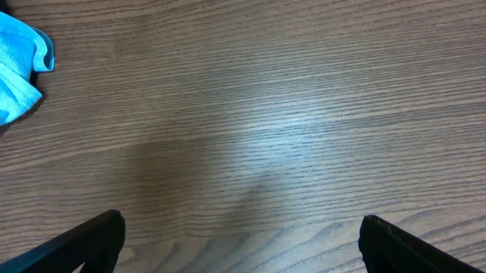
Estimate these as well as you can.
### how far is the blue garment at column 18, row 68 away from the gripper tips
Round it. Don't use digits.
Nine inches

